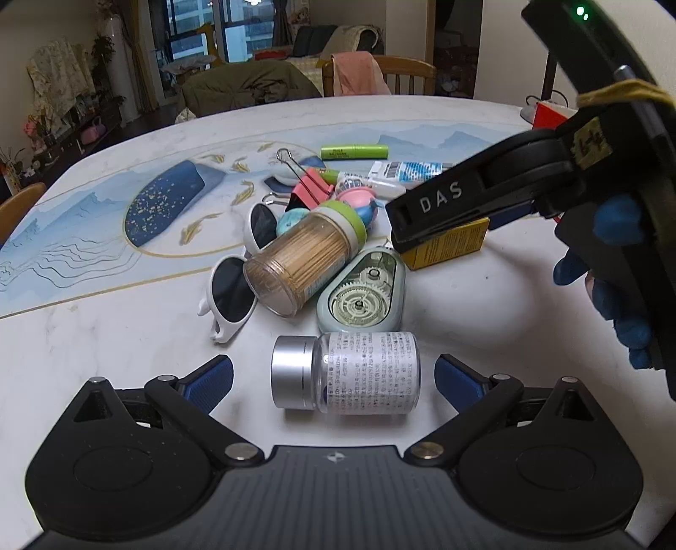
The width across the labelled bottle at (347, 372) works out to 3.9 centimetres.
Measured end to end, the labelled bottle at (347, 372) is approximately 6.7 centimetres.
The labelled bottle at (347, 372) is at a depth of 13.5 centimetres.
